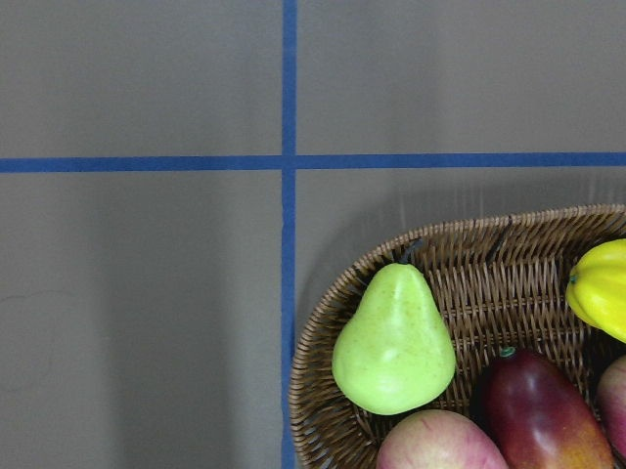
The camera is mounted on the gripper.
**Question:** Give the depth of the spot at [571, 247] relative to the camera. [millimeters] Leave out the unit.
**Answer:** 311

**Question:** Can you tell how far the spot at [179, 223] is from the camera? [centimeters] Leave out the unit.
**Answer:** 32.3

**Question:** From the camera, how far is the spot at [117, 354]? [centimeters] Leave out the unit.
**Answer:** 32.8

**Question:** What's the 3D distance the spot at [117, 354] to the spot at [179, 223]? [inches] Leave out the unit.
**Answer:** 4.2

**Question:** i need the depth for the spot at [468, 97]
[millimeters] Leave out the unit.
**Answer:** 322

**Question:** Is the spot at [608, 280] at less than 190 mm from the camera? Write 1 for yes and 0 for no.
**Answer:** 0

